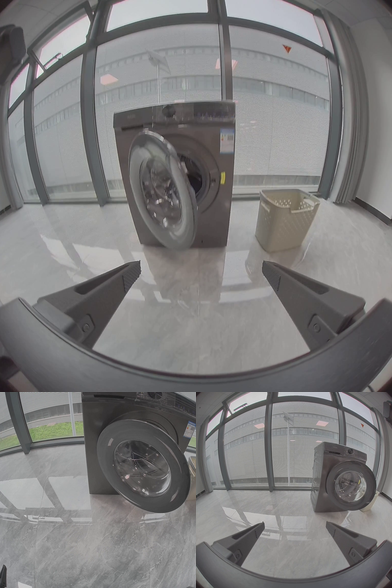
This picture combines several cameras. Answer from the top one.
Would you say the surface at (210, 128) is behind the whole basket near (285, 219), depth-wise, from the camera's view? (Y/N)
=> N
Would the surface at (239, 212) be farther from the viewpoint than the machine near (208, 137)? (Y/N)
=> Y
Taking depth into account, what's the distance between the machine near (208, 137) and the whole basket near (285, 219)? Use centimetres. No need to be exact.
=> 60
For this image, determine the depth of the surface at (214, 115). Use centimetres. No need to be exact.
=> 51
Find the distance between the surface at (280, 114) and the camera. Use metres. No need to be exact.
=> 1.11
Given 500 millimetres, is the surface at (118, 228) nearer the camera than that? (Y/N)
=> N
